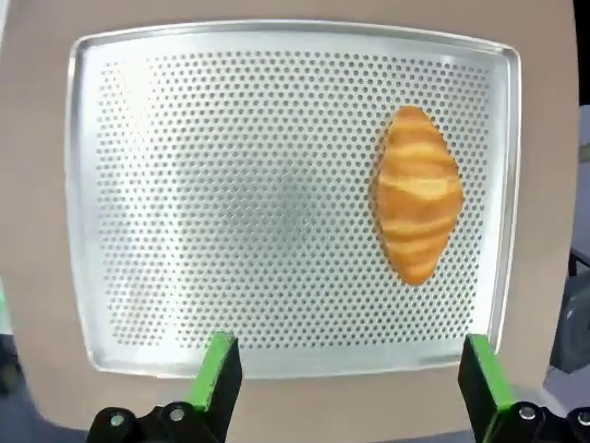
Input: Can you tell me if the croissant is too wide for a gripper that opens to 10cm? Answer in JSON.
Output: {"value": false}
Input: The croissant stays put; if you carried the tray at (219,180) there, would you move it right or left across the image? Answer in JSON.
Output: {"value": "right"}
